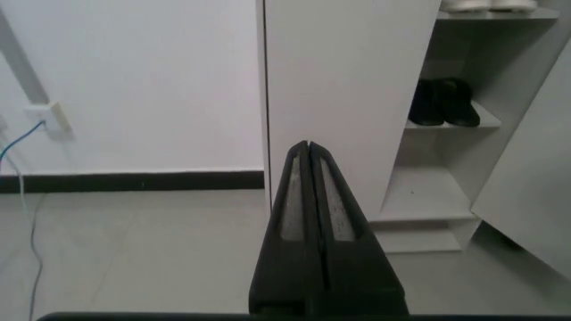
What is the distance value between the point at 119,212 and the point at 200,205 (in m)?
0.221

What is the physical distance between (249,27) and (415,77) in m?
0.355

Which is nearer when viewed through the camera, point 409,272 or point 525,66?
point 525,66

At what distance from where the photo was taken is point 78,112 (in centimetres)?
70.5

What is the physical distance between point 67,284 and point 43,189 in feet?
1.122

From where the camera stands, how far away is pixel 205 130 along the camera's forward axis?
29.56 inches

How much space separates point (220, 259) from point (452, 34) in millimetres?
725

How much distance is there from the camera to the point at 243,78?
67.3cm

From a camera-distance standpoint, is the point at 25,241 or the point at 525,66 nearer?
the point at 525,66

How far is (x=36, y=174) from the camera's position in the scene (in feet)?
2.660

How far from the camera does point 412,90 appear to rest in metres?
0.445

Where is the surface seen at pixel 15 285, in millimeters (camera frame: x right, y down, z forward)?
(-606, 273, 654)

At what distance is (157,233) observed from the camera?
75.4cm

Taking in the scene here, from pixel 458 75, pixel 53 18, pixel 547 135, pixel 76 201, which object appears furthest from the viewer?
pixel 76 201

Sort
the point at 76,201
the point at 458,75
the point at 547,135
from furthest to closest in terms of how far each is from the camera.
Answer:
1. the point at 76,201
2. the point at 458,75
3. the point at 547,135

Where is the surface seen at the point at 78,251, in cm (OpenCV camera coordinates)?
(-51.0, 21.4, 71.7)

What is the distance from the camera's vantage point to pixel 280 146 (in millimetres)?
481

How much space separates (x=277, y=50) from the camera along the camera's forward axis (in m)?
0.386

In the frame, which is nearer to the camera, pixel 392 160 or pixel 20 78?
pixel 392 160

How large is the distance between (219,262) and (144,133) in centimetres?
37.5

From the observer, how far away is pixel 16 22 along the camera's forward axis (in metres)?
0.584

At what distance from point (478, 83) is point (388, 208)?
1.071 ft

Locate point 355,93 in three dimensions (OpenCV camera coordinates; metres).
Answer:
(0.104, -0.106, 0.438)
